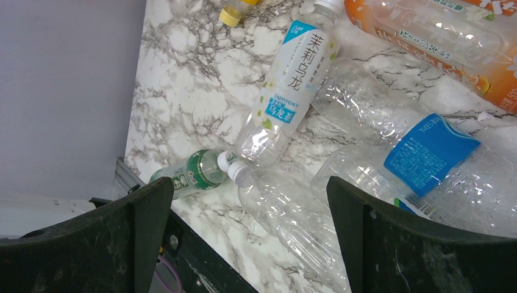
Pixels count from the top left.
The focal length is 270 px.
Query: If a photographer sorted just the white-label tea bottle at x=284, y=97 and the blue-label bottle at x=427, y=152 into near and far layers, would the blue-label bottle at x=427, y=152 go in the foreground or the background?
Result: the foreground
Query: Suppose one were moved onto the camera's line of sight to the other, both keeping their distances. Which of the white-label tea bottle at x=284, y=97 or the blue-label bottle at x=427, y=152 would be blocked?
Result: the white-label tea bottle
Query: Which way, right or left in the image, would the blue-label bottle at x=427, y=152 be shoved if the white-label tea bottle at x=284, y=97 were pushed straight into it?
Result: right
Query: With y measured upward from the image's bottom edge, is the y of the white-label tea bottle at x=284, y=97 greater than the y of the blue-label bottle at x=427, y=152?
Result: yes
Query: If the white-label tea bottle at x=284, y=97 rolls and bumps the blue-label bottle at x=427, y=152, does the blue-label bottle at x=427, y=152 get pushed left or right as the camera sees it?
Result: right
